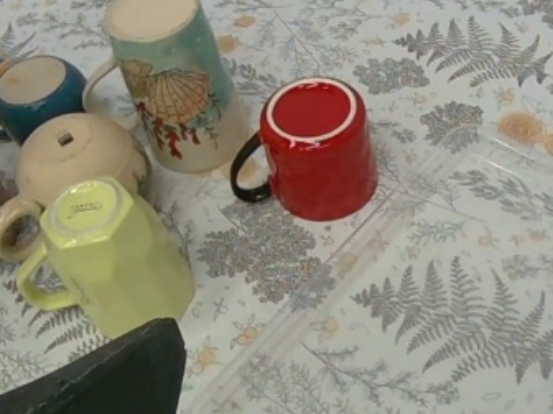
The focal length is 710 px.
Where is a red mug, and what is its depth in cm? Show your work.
Position in the image: (311, 133)
Opposite edges: (292, 212), (334, 80)
Size in pixels = √((334 - 292)² + (212 - 80)²) = 139 px
Physical size ≈ 11.0 cm
Depth = focal length × physical size / size in pixels = 710 × 11.0 / 139 = 56.2 cm
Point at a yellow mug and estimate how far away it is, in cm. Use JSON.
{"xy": [107, 248], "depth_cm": 46.2}
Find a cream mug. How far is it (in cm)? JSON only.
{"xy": [78, 150], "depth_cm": 53.2}
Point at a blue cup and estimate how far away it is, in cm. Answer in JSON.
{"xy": [40, 87], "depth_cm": 61.7}
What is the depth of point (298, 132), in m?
0.53
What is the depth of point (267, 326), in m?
0.54
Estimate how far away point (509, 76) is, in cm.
67.5
